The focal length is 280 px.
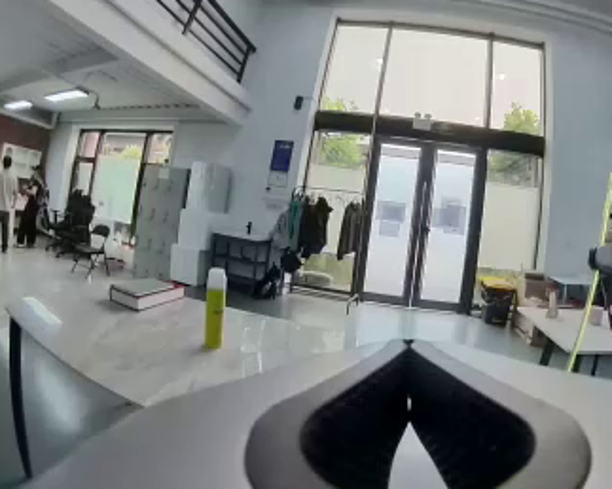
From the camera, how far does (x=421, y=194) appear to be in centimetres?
377.7

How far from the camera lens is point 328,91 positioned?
4.135 m

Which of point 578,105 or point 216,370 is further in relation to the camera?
point 578,105

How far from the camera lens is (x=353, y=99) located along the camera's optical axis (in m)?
4.005

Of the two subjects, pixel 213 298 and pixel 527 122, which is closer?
pixel 213 298

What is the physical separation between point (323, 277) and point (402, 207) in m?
1.574

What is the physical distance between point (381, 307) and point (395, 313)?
0.252 meters

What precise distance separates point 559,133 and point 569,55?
4.694 feet

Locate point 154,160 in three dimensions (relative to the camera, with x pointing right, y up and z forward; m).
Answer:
(-2.871, 1.448, 5.249)

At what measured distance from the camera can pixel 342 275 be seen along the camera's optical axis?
4250 mm

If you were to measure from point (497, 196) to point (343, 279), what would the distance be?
2573 millimetres

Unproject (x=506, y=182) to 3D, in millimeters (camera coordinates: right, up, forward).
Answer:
(2815, 836, 3314)

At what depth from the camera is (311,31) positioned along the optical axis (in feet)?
12.805

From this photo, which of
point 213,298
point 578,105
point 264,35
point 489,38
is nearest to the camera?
point 213,298

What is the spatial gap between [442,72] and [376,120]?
1.352 m

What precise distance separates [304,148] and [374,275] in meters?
2.101

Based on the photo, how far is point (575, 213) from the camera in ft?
9.064

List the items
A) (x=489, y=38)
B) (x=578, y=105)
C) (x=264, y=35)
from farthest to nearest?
(x=264, y=35)
(x=489, y=38)
(x=578, y=105)

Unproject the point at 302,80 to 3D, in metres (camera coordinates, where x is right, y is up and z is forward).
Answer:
(-0.175, 2.437, 3.984)

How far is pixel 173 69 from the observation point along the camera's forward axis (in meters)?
2.848

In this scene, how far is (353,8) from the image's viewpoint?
11.986ft

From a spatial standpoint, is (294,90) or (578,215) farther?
(294,90)

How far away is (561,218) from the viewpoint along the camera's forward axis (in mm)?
2848
